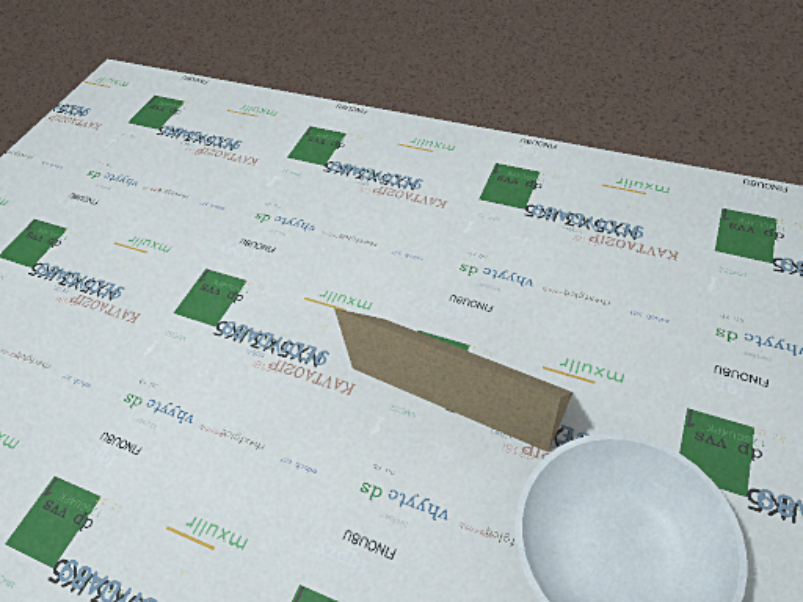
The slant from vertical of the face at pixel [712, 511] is 25°.
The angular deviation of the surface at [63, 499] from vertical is 90°.
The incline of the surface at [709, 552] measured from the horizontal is 53°.
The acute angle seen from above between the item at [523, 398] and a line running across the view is 28°.
